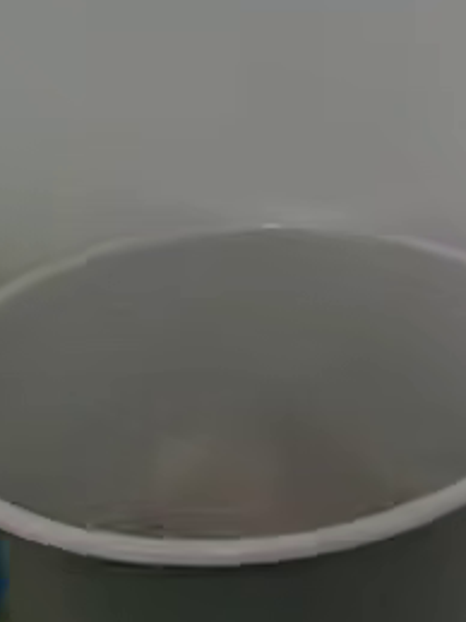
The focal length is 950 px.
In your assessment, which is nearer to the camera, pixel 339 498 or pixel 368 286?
pixel 368 286

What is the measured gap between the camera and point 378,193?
37.4cm

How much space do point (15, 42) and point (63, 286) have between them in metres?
0.097

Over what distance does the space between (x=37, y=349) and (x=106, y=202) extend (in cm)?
7.3

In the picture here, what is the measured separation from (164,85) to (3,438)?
144 millimetres

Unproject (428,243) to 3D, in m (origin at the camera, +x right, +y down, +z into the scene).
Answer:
(0.077, -0.026, 0.363)

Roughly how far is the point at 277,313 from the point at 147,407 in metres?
0.065

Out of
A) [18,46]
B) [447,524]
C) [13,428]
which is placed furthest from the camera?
[18,46]

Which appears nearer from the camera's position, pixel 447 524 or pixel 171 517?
pixel 447 524

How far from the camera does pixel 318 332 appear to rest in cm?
39.1

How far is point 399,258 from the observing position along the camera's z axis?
369 millimetres

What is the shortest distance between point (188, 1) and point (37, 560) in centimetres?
21.1

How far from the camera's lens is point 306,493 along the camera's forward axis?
16.47 inches

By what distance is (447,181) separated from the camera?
1.199ft

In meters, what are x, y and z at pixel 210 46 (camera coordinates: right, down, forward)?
(-0.008, -0.101, 0.359)

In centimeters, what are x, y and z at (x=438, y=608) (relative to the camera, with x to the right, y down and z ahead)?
(5.5, 7.9, 24.9)

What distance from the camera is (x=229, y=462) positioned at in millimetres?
418

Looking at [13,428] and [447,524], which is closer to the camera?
[447,524]

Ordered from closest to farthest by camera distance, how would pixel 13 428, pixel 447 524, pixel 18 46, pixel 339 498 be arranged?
pixel 447 524
pixel 13 428
pixel 18 46
pixel 339 498

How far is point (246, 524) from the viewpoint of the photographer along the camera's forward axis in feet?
1.414

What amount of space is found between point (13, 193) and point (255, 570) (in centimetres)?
22.9

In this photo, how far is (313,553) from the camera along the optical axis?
0.223 meters

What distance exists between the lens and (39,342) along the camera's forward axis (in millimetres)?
360
